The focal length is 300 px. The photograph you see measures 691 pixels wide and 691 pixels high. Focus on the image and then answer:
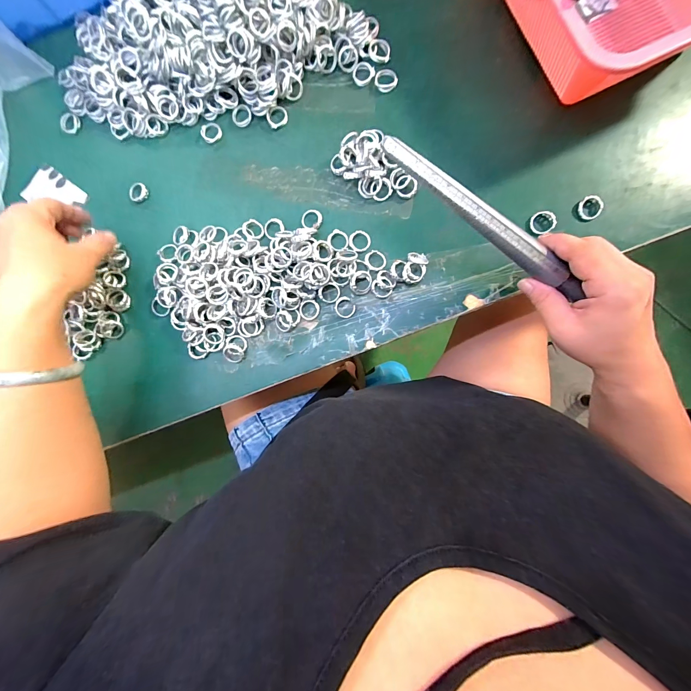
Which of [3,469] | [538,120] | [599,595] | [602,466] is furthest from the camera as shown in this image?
[538,120]

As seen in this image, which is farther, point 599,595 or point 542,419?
point 542,419

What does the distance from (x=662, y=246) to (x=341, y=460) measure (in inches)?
50.93

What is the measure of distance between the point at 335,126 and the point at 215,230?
0.171m

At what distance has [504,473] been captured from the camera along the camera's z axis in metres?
0.183

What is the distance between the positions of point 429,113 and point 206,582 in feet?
1.358

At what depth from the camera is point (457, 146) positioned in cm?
30.7

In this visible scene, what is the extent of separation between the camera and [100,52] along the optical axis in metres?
0.328

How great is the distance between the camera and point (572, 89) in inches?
11.14

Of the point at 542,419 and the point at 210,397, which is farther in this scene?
the point at 210,397

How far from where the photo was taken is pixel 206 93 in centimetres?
32.7

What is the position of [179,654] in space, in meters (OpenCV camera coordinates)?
(-0.066, 0.123, 0.121)

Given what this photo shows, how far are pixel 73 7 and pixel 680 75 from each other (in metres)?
0.649

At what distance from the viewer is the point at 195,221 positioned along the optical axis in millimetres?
335

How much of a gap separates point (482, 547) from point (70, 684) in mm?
188

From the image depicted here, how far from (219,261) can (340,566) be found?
0.288 metres

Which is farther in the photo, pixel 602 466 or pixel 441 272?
pixel 441 272

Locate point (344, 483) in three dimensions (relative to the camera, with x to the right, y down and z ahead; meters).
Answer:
(-0.001, 0.080, 0.175)

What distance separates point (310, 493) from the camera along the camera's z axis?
6.64 inches

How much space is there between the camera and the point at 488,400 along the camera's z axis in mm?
247

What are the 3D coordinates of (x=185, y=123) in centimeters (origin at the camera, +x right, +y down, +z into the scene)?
(-17.9, -24.9, 34.1)

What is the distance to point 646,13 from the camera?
0.293 m

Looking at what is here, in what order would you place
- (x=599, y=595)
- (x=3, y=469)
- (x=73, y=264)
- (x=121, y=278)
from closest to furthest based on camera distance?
(x=599, y=595) < (x=3, y=469) < (x=73, y=264) < (x=121, y=278)
